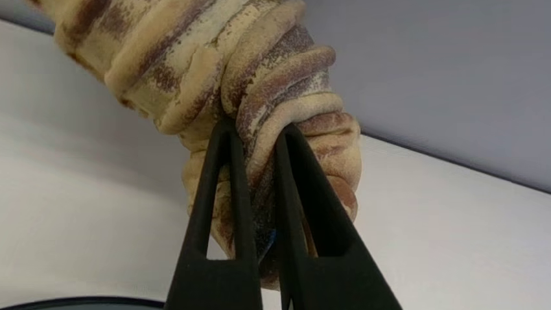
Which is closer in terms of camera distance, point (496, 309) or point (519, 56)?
point (519, 56)

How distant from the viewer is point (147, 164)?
181 mm

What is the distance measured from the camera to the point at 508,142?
239 mm

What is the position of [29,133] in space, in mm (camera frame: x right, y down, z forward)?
(-103, -9, 164)

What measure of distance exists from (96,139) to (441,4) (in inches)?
5.88

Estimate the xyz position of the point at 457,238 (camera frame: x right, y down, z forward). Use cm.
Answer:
(9.7, 4.5, 23.8)

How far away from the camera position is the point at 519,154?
248mm

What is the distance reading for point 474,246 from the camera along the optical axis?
241 mm

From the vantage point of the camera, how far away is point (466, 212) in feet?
0.816

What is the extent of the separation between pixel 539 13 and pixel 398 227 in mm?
113

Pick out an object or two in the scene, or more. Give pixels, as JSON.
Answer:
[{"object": "long bread", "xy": [195, 51]}]

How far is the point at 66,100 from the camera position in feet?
0.580

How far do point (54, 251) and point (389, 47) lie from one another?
0.160 meters

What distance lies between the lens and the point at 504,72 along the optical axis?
19.3cm

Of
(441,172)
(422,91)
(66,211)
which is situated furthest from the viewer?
(441,172)

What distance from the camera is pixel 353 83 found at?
208 millimetres

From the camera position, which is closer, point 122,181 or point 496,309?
point 122,181

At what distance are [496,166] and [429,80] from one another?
0.307 ft
